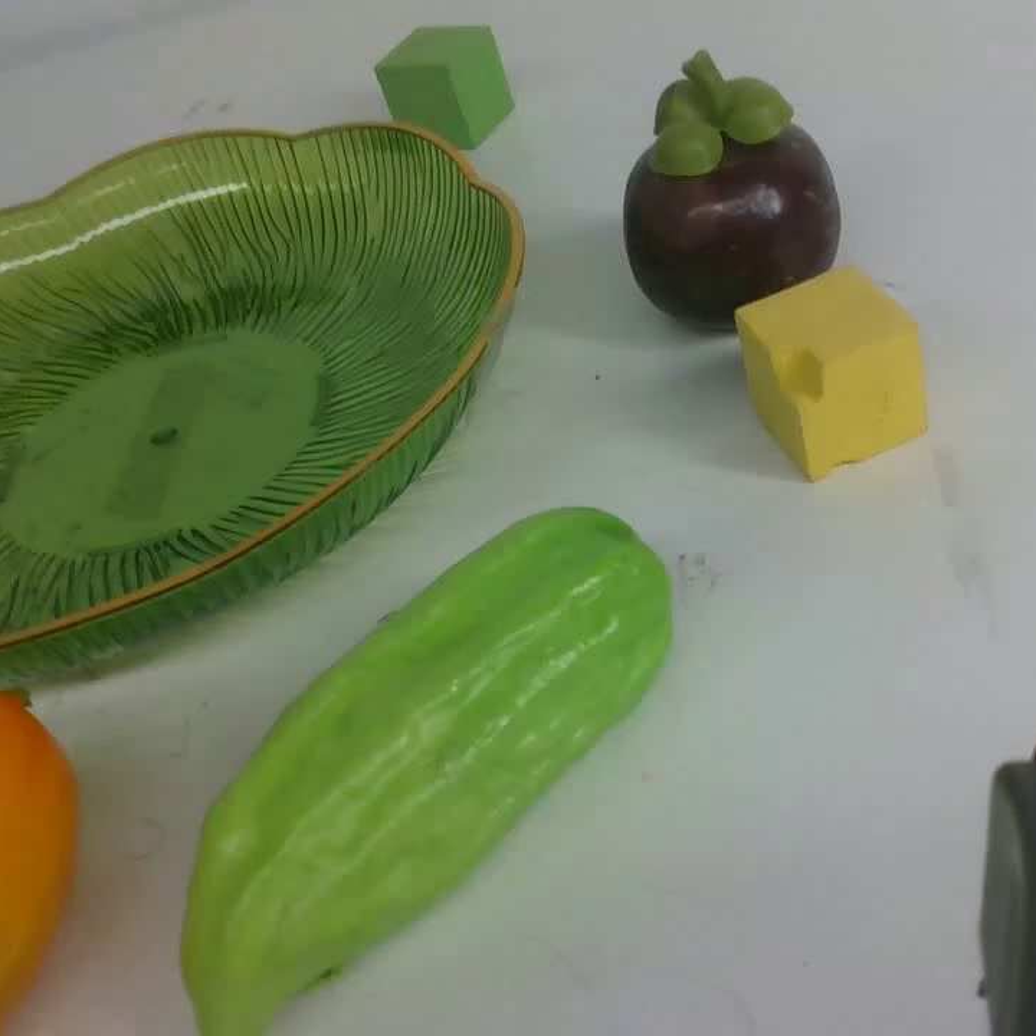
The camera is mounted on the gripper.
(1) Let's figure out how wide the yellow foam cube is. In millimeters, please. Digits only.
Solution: 47
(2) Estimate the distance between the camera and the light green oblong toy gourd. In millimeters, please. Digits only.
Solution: 244
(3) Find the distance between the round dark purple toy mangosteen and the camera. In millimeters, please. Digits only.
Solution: 357
